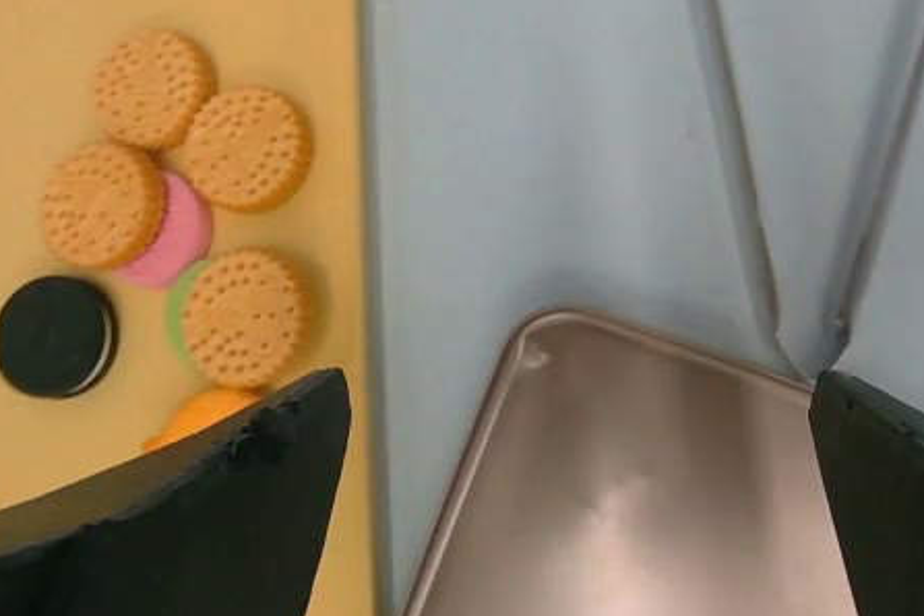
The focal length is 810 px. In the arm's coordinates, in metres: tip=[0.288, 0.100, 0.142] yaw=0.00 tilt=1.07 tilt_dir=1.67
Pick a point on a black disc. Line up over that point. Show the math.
Black disc: at (52, 344)
Going straight down, the gripper lands at: (652, 411)
Offset right in the picture ≈ -0.219 m
Offset up in the picture ≈ 0.027 m
Picture right, in the arm's axes = (cos(yaw), sin(yaw)) = (cos(0.00), sin(0.00)) = (1.000, 0.000)
Picture up, in the arm's axes = (-sin(yaw), cos(yaw)) = (0.000, 1.000)
Move = offset right · picture right + offset up · picture up = -0.219 · (1.000, 0.000) + 0.027 · (0.000, 1.000) = (-0.219, 0.027) m
Target = tip + move = (0.288, 0.100) + (-0.219, 0.027) = (0.069, 0.127) m
Distance to move = √((-0.219)² + 0.027²) = 0.221 m
Lined up before the move (within 0.02 m)? 0.221 ≥ 0.02, so no
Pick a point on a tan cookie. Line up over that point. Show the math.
Tan cookie: at (251, 139)
Going straight down, the gripper lands at: (652, 411)
Offset right in the picture ≈ -0.142 m
Offset up in the picture ≈ 0.099 m
Picture right, in the arm's axes = (cos(yaw), sin(yaw)) = (cos(0.00), sin(0.00)) = (1.000, 0.000)
Picture up, in the arm's axes = (-sin(yaw), cos(yaw)) = (0.000, 1.000)
Move = offset right · picture right + offset up · picture up = -0.142 · (1.000, 0.000) + 0.099 · (0.000, 1.000) = (-0.142, 0.099) m
Target = tip + move = (0.288, 0.100) + (-0.142, 0.099) = (0.146, 0.199) m
Distance to move = √((-0.142)² + 0.099²) = 0.173 m
Lined up before the move (within 0.02 m)? 0.173 ≥ 0.02, so no
